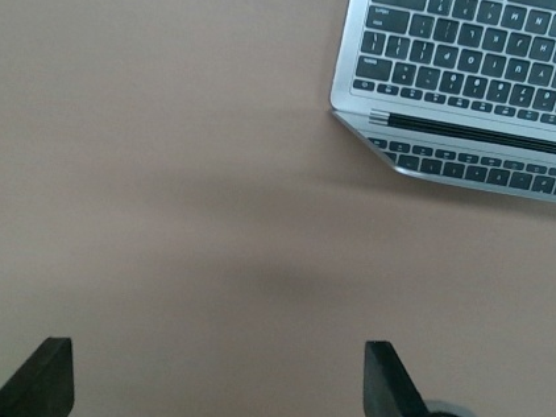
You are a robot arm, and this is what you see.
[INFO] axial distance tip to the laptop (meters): 0.23
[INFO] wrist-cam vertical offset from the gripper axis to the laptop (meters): 0.11 up
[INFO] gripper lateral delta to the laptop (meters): 0.20 to the right
